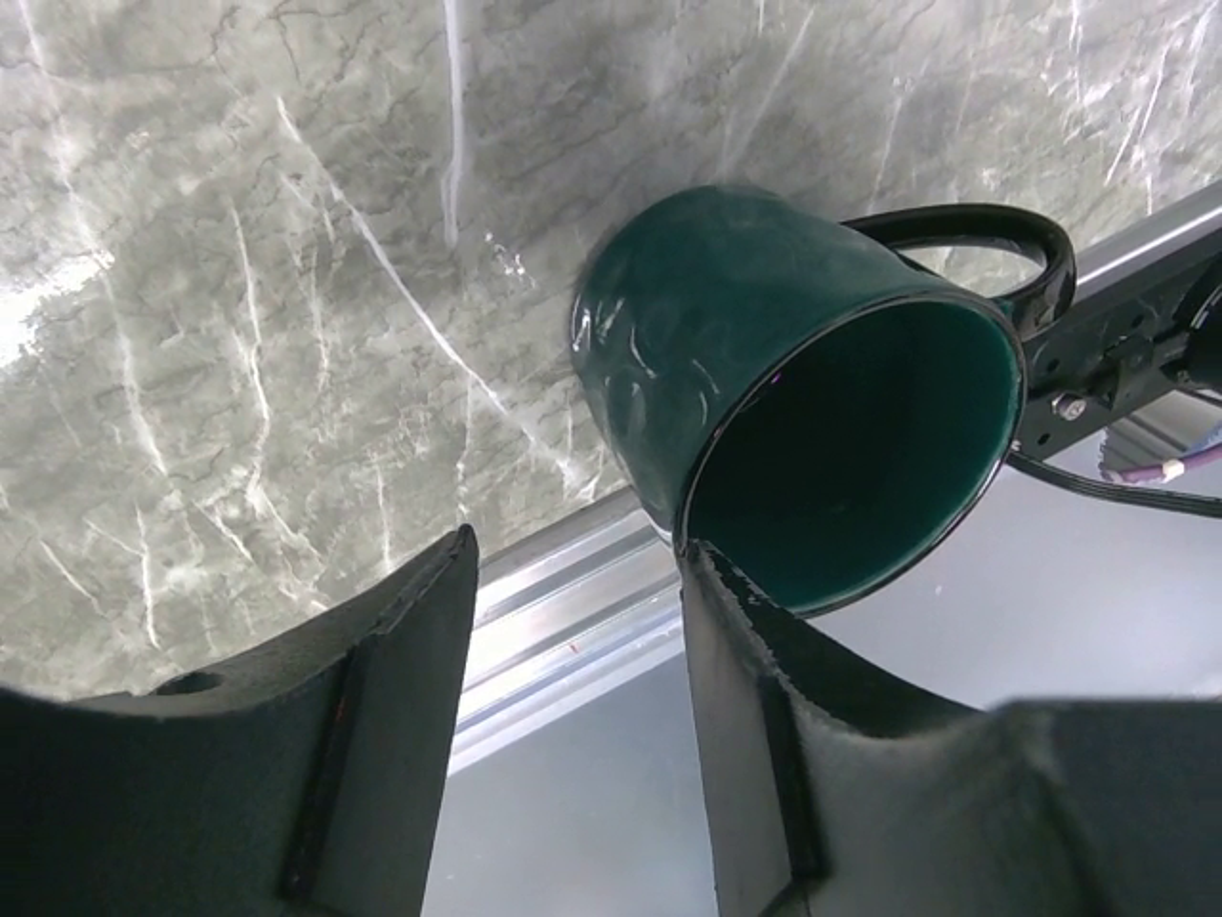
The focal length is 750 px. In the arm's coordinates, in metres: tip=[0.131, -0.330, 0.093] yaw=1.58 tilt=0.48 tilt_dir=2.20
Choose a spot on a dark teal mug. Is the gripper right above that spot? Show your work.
Dark teal mug: pixel (804, 400)
Spot straight below the gripper: (475, 369)
Error right in the image: about 0.083 m
Error up in the image: about -0.006 m
Image right, in the arm's axes = (cos(yaw), sin(yaw)) = (cos(1.58), sin(1.58)) = (-0.009, 1.000)
Image up, in the arm's axes = (-sin(yaw), cos(yaw)) = (-1.000, -0.009)
Move = error right * image right + error up * image up = 0.083 * (-0.009, 1.000) + (-0.006) * (-1.000, -0.009) = (0.005, 0.083) m
Goal = tip + move = (0.131, -0.330) + (0.005, 0.083) = (0.136, -0.247) m
Length of the move = sqrt(0.005^2 + 0.083^2) = 0.083 m
Lined up (within 0.02 m)? 0.083 >= 0.02, so no
